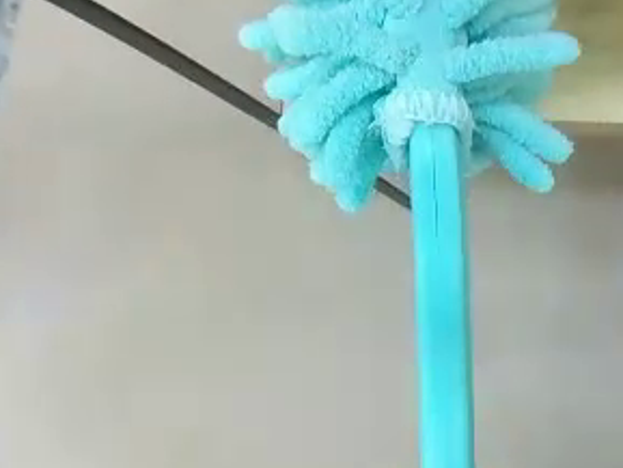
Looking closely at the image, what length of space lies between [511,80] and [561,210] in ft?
0.964

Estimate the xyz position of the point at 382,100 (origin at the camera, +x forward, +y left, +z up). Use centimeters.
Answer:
(13.9, -1.3, 2.4)

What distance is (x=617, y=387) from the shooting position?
1.262 ft

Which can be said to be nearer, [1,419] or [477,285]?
[477,285]

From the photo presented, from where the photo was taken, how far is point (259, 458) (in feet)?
1.560

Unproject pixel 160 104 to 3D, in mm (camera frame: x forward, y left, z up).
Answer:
(558, 111, 95)

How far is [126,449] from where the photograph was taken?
52.4 cm

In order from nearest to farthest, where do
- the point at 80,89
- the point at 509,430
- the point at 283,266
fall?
the point at 509,430 → the point at 283,266 → the point at 80,89

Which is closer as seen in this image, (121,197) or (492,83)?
(492,83)

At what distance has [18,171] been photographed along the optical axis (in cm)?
62.1

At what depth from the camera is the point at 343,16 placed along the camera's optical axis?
0.449 ft

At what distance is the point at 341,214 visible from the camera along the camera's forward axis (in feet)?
1.563

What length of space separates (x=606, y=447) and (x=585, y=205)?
133mm

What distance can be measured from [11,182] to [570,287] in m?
0.455

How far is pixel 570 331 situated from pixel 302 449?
177mm

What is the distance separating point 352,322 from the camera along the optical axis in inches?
18.17

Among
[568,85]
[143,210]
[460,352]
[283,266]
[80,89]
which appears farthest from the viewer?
[80,89]

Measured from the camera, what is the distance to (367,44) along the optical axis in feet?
0.443

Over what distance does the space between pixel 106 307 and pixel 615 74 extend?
40.5cm

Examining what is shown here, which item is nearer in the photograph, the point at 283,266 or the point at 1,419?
the point at 283,266

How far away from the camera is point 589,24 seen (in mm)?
264

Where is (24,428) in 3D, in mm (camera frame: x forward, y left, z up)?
(574, 230, -148)
